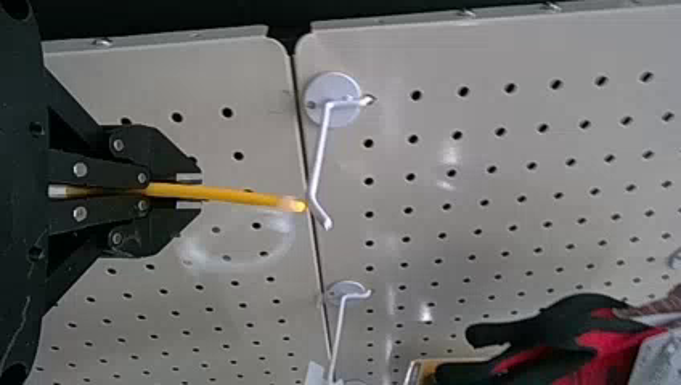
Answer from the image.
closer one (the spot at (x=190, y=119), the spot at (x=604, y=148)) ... The spot at (x=190, y=119)
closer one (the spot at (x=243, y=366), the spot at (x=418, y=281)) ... The spot at (x=418, y=281)
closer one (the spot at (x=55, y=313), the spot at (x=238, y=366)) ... The spot at (x=55, y=313)
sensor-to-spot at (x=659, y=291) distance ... 34.8 centimeters
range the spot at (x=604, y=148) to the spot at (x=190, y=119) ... 27.6 centimeters
